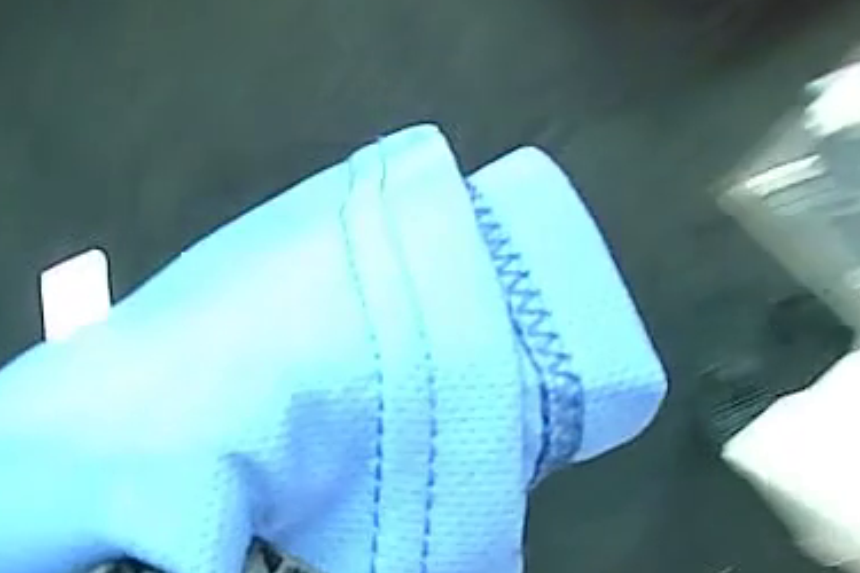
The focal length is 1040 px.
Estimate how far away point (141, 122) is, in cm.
32.8
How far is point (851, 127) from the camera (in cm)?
31.3
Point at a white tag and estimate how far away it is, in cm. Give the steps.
Location: (76, 296)
Edge pixels: (42, 298), (108, 291)
Span in pixels = sqrt((108 - 42)**2 + (298 - 291)**2) = 66 px
True span ~ 2.1 cm
Depth = focal length * true span / span in pixels = 1040 * 2.1 / 66 = 33.1 cm
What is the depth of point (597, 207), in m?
0.316
